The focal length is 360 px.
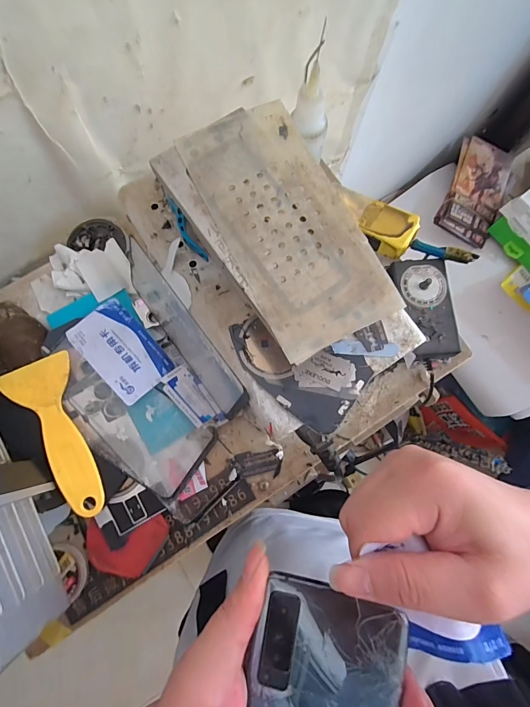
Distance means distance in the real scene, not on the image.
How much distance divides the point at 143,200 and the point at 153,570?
308mm

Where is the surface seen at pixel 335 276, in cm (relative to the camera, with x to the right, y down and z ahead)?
(4.3, -4.7, 21.7)

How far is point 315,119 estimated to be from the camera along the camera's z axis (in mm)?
304

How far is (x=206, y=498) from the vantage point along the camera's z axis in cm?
31.4

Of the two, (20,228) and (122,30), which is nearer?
(122,30)

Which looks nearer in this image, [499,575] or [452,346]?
[499,575]

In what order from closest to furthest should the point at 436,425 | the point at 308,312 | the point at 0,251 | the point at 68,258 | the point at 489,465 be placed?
the point at 308,312, the point at 68,258, the point at 0,251, the point at 489,465, the point at 436,425

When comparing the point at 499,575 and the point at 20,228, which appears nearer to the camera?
the point at 499,575

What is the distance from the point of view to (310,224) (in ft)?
0.73

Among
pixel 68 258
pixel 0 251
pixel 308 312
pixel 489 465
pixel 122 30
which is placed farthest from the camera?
pixel 489 465

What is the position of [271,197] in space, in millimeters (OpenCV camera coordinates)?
(4, -99, 227)

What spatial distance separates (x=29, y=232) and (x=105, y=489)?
29.2cm

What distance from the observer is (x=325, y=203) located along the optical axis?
8.90 inches

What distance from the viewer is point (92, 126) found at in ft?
1.08

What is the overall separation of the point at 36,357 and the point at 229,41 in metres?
0.34

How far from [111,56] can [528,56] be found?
0.80m

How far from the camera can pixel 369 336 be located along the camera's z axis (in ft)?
0.86

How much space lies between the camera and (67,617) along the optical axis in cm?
29.3

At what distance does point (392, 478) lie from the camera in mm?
181

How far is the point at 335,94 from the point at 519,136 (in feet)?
1.82

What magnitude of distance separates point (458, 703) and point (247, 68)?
0.57 m

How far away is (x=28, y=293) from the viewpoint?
35.2 centimetres

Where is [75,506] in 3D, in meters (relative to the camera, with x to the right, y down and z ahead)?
(-0.150, 0.121, 0.281)
